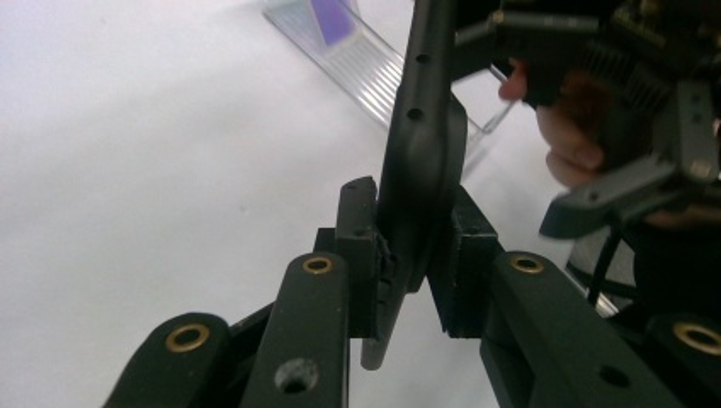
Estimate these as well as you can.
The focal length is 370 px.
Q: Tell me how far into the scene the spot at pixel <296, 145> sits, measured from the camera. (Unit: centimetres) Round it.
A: 32 centimetres
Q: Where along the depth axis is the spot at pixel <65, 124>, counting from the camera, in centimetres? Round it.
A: 25 centimetres
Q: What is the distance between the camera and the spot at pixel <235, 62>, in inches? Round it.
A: 13 inches
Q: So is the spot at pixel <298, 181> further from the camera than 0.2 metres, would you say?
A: yep
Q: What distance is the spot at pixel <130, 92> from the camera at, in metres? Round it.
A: 0.28 metres
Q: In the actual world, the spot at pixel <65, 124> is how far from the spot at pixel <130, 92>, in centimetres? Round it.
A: 5 centimetres
